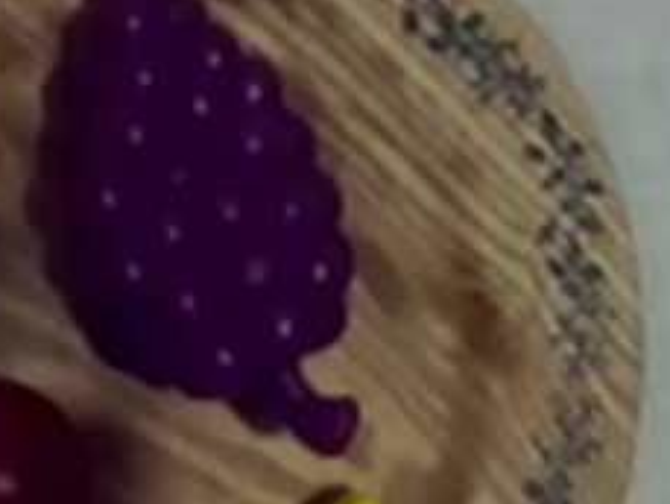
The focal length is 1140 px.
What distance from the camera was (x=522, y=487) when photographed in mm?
334

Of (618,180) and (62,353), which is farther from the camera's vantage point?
(618,180)

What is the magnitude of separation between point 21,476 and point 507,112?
0.177 metres

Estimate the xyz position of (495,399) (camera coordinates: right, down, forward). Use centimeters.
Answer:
(4.8, 4.4, 33.5)

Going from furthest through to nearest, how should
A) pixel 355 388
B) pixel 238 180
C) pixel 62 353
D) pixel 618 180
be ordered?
pixel 618 180 → pixel 355 388 → pixel 62 353 → pixel 238 180

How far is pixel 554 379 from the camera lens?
1.109 feet

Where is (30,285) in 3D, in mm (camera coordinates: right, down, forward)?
(-83, 9, 304)

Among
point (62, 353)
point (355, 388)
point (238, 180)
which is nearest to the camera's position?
point (238, 180)

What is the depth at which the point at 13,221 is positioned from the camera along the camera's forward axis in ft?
0.996

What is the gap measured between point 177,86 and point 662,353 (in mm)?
184

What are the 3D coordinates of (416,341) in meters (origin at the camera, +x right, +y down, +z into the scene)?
(0.024, 0.026, 0.333)

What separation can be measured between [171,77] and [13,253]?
0.069m

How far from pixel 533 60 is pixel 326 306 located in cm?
11.3

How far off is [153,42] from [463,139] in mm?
101

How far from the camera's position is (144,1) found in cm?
28.9

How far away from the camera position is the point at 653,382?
14.10 inches

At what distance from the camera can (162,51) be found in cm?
28.1

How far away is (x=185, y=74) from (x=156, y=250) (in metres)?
0.046

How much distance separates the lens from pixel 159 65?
27.9 cm

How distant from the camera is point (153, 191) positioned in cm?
26.7

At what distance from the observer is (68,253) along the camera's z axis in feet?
0.928

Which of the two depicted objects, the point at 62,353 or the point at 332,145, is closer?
the point at 62,353

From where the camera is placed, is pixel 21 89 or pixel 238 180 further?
pixel 21 89
